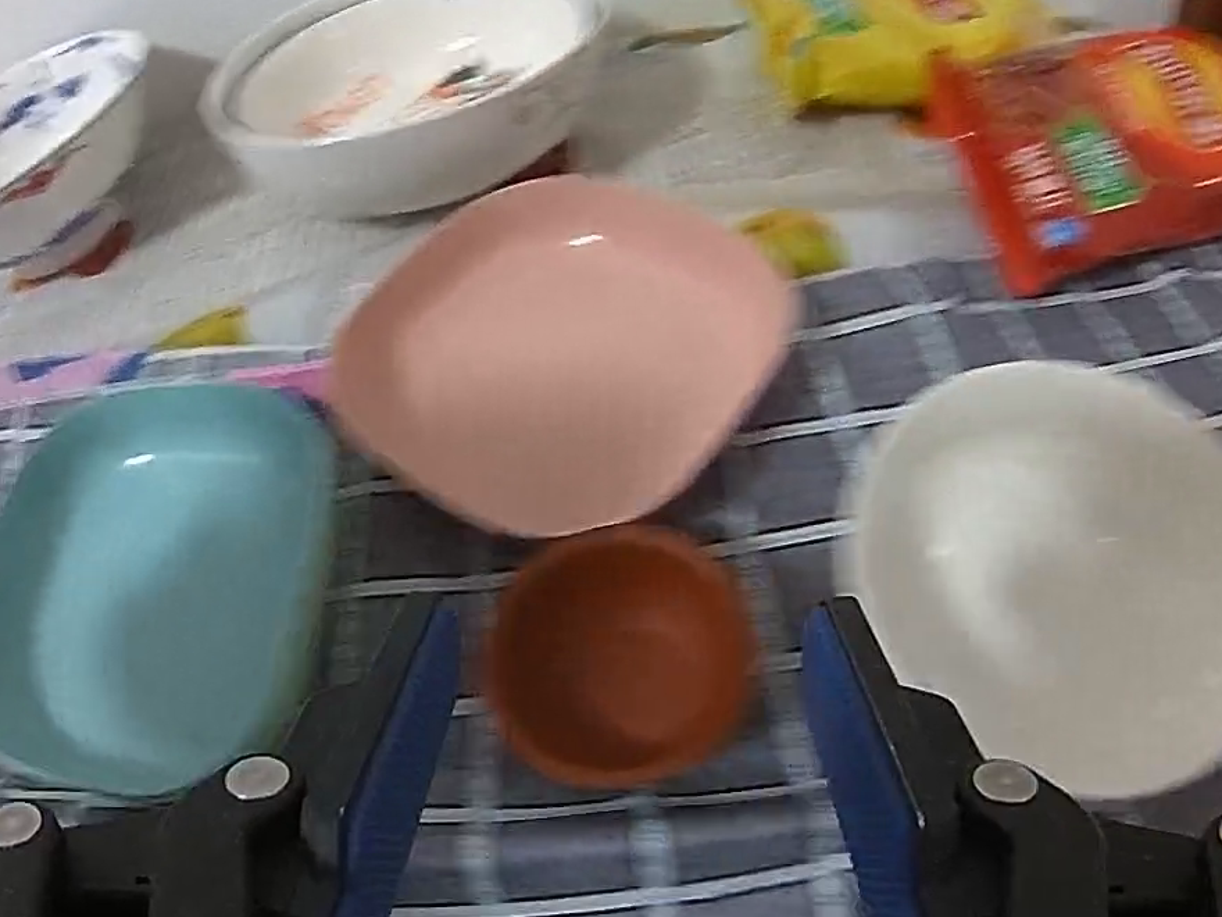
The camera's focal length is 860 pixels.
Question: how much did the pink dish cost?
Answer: Can't tell the pink dish's price from a photo.

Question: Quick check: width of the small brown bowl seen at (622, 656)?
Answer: Roughly 2.8 in

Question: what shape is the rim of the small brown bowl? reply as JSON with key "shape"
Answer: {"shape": "round"}

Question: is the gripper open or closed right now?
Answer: It's open, with the two jaws apart.

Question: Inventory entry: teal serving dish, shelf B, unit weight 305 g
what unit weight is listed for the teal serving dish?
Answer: The listed unit weight is 305 g.

